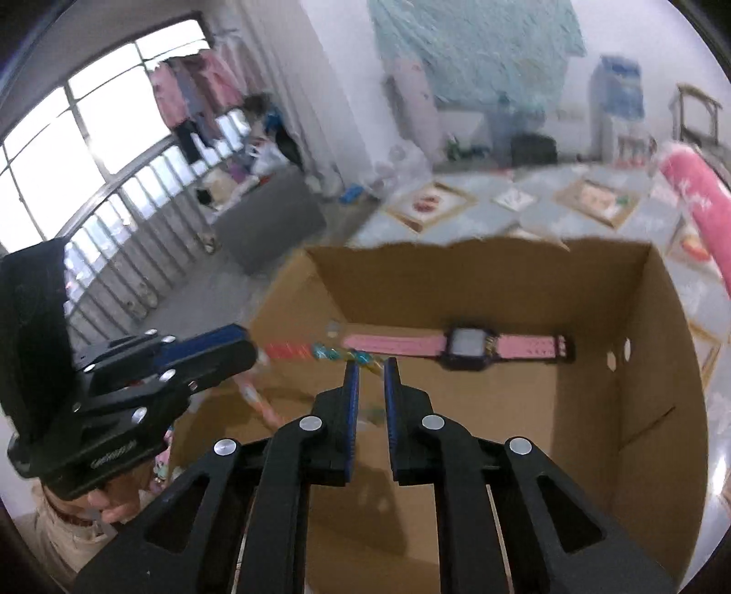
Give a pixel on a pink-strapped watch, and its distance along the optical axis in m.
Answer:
(471, 347), 0.221 m

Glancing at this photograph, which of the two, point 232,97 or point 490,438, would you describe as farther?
point 232,97

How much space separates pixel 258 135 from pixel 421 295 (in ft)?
6.15

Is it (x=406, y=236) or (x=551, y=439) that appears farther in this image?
(x=406, y=236)

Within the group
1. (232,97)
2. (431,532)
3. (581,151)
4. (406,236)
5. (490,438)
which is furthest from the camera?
(232,97)

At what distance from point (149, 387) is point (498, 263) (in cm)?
22.0

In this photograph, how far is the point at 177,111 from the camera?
126.5 cm

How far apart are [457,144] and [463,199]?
1463 millimetres

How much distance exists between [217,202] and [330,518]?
5.196 ft

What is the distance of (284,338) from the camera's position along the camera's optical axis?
23.4 centimetres

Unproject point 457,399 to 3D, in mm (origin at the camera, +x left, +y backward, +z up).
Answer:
(-71, -213, -80)

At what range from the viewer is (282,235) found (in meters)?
1.42

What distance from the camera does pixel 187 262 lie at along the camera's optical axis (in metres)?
2.02

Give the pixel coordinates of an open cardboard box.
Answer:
(663, 365)

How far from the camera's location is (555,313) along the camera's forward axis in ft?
0.62

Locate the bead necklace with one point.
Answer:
[320,352]

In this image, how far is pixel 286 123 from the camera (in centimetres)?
138.9

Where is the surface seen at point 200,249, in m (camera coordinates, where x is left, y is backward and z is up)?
(1.459, -2.085, 0.447)

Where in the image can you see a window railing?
[114,229]

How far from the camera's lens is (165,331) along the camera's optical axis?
1481 mm

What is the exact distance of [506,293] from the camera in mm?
198
